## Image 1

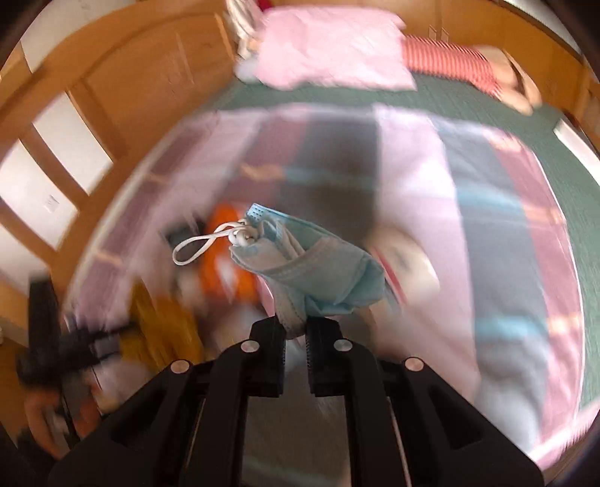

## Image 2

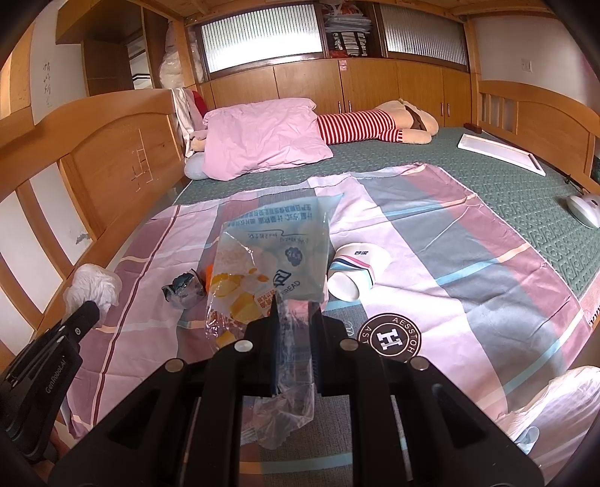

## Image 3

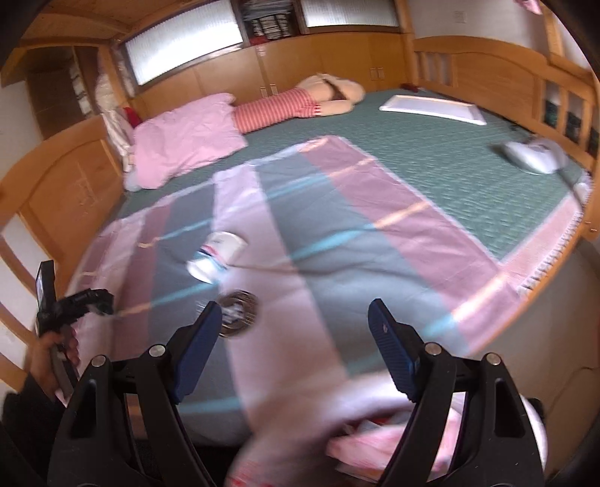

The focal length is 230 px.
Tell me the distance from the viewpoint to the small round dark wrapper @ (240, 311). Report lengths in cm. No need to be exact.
approx. 32 cm
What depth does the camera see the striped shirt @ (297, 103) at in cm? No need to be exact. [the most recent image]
approx. 95 cm
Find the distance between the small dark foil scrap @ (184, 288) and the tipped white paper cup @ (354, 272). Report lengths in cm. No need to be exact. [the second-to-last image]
approx. 24 cm
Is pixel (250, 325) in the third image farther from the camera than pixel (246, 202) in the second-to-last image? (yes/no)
no
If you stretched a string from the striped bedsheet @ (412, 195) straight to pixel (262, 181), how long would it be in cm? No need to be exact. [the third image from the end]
approx. 24 cm
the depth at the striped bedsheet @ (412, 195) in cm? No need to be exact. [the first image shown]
approx. 31 cm
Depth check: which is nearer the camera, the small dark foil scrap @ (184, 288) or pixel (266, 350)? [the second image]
pixel (266, 350)
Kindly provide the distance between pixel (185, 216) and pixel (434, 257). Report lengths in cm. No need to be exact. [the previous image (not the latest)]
approx. 63 cm
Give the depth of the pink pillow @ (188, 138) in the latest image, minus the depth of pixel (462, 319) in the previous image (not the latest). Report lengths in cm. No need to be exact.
56 cm
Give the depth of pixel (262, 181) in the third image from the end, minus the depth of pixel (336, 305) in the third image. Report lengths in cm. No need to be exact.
8 cm
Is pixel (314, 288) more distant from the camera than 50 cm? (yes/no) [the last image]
no
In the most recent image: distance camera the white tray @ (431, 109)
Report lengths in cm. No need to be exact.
approx. 83 cm
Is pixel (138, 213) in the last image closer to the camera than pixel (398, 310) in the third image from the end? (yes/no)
no
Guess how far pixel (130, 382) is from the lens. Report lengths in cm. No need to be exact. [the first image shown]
approx. 22 cm
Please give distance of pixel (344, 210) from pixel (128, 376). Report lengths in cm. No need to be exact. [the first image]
approx. 41 cm
